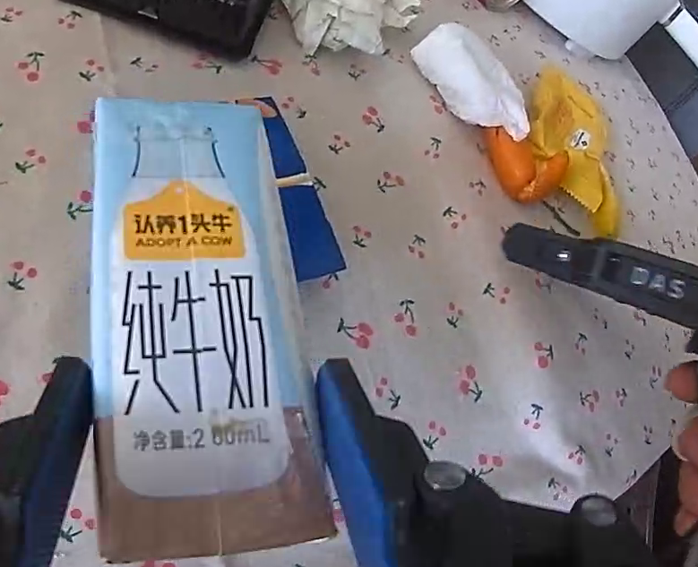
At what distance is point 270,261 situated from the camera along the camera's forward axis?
0.401ft

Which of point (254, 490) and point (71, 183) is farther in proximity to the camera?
point (71, 183)

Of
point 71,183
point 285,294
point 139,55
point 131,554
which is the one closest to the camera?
point 131,554

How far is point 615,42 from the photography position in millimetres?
442

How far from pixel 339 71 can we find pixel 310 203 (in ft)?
0.376

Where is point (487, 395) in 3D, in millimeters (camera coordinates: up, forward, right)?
(-55, 263, 70)

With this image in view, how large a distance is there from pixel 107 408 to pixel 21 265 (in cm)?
12.5

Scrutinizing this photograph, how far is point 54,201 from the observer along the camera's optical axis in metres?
0.199

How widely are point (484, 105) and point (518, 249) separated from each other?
0.093m

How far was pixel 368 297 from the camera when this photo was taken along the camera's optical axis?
9.93 inches

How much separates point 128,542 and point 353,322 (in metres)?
0.167

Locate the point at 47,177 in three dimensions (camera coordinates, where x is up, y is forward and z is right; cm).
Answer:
(4.4, 20.1, -12.4)

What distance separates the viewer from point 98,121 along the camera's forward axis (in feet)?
0.406

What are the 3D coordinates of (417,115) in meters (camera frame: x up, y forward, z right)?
(0.093, 0.303, 0.042)

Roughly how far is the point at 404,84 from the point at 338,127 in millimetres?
57

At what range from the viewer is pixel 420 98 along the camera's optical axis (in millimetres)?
307

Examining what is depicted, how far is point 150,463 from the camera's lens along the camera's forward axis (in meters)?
0.091

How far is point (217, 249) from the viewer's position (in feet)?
0.387

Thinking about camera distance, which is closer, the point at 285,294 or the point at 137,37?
the point at 285,294

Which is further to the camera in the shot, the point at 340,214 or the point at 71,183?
the point at 340,214

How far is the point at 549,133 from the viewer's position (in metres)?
0.330

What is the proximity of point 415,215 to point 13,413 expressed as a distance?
0.209 metres

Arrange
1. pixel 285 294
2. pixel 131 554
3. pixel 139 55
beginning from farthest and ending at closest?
pixel 139 55
pixel 285 294
pixel 131 554
